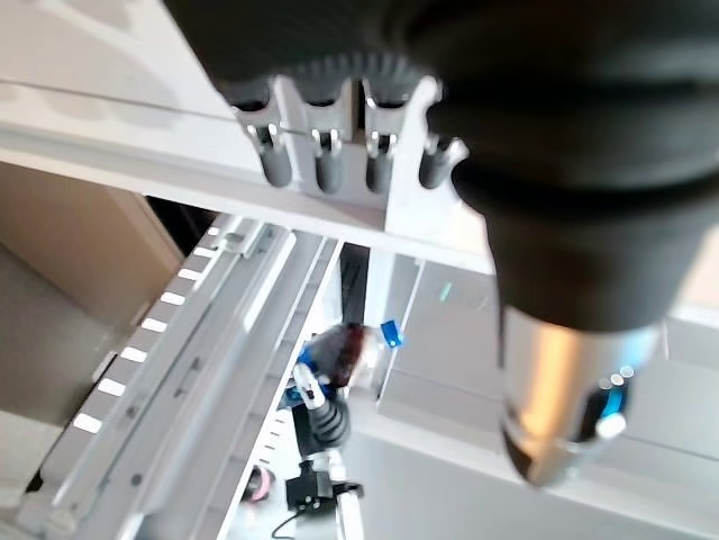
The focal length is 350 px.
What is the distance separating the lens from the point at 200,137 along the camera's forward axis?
11.16 inches

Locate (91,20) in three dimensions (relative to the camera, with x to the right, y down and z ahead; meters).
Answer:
(-0.184, -0.179, 0.232)

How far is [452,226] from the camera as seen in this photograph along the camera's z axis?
0.828 feet

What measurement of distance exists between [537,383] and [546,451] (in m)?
0.029

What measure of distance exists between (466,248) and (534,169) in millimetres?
217

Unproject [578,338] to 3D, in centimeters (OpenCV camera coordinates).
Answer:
(4.2, 1.0, 7.1)

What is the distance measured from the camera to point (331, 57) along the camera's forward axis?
0.229 feet

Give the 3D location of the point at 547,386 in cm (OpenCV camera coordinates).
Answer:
(4.3, 2.3, 8.4)

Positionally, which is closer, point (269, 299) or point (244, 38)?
point (244, 38)

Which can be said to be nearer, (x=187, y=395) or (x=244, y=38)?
(x=244, y=38)

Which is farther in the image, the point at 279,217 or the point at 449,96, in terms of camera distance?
the point at 279,217

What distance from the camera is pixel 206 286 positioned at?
1.247 feet

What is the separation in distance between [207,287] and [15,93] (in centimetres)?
22.4

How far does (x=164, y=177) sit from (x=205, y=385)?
0.599ft

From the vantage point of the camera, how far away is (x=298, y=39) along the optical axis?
0.217 ft

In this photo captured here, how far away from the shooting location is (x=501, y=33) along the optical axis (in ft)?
0.154

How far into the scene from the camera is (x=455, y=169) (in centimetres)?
7.0

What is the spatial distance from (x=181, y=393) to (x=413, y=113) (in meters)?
0.284

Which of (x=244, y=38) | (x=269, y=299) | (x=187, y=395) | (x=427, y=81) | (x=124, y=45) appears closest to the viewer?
(x=244, y=38)

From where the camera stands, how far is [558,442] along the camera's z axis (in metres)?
0.095

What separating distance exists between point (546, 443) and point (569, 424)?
0.43 inches

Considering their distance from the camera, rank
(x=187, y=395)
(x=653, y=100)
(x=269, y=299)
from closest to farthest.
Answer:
(x=653, y=100) → (x=187, y=395) → (x=269, y=299)

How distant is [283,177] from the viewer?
0.544 feet
